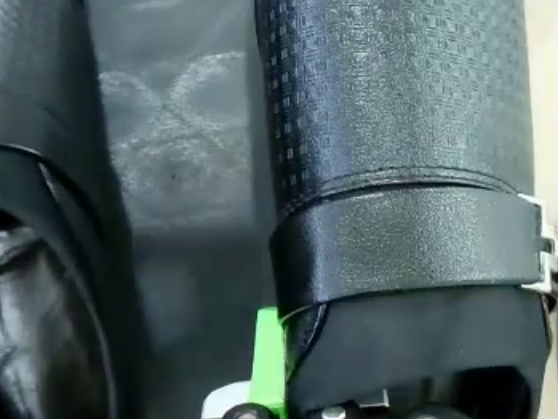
How much more depth does the stand at column 178, row 127 have than the spot at pixel column 271, row 362? Measure in metres. Digits only.
0.121

How far apart are the stand at column 178, row 127 and the held shoe at column 392, row 111 in real space, point to point? Measure in metres. Digits only.
0.143

Distance of the spot at pixel column 271, row 362 relative to the spot at pixel column 99, row 280? Measure in metres. Digits only.
0.068

How far into the scene is the held shoe at column 392, row 111, counting from the camera? Measure in metres. Digits only.
0.114

What's the camera's distance to the spot at pixel column 347, row 301? Measure in metres. Digits only.
0.109

Along the viewing direction, how far away is the spot at pixel column 315, row 306? Measure in metres. Digits only.
0.112

If you measured from the camera, would the spot at pixel column 285, row 93 or the spot at pixel column 99, row 280 be closer?
spot at pixel column 285, row 93

